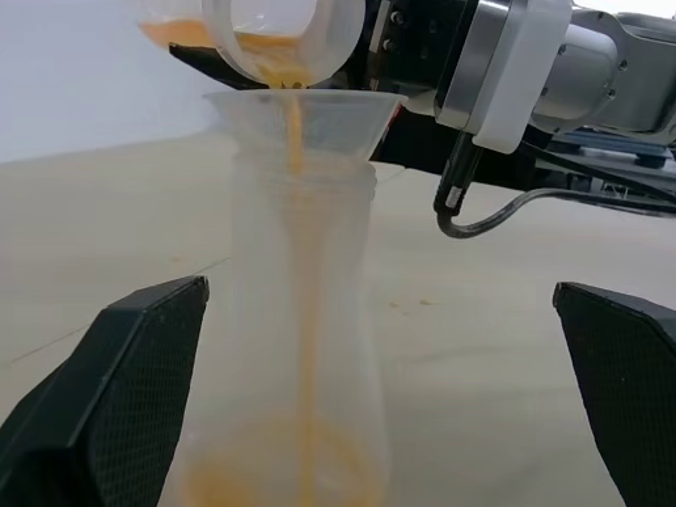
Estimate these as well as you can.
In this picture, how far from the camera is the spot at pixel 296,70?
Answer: approximately 18.0 centimetres
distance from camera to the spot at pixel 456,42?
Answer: approximately 18.5 centimetres
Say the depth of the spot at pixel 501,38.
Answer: approximately 17.4 centimetres
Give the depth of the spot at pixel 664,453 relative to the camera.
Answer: approximately 6.7 centimetres
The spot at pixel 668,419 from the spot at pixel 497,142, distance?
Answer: approximately 13.4 centimetres
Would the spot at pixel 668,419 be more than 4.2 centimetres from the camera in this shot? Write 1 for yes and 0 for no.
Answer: 1
